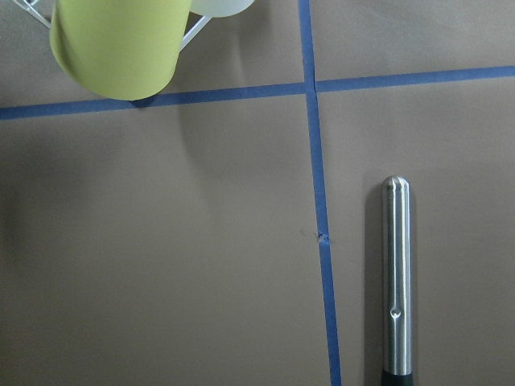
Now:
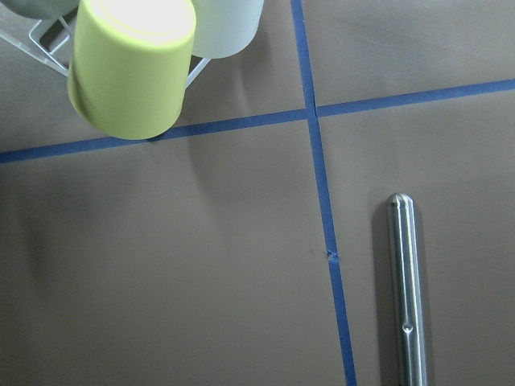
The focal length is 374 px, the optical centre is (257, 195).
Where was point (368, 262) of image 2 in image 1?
[359, 245]
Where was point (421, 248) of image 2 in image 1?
[413, 233]
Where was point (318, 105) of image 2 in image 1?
[317, 80]
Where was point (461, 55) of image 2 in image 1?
[467, 36]
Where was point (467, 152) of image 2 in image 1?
[466, 138]
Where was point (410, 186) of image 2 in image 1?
[406, 170]
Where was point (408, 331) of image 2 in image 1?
[395, 317]
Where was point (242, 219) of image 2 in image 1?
[232, 195]
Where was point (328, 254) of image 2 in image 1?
[319, 236]
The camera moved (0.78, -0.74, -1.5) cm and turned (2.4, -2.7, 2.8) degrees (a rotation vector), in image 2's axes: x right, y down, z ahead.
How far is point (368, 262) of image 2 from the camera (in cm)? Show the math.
In image 1: (359, 245)
Lens distortion: small
Without the rotation = (359, 245) rotated by (-2.4, 2.7, -2.8) degrees = (382, 256)
Shift in x = 382 - 368 = 14 px
Pixels from centre = 382 - 257 = 125 px
Depth = (focal length * move right - pixels from centre * move ahead) / shift = (374 * 0.78 - 125 * (-1.5)) / 14 = (291.72 - (-187.5)) / 14 = 479.22 / 14 = 34.2 cm
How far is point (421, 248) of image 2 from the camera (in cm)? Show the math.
In image 1: (413, 233)
Lens distortion: small
Without the rotation = (413, 233) rotated by (-2.4, 2.7, -2.8) degrees = (437, 242)
Shift in x = 437 - 421 = 16 px
Pixels from centre = 437 - 257 = 180 px
Depth = (focal length * move right - pixels from centre * move ahead) / shift = (374 * 0.78 - 180 * (-1.5)) / 16 = (291.72 - (-270)) / 16 = 561.72 / 16 = 35.1 cm
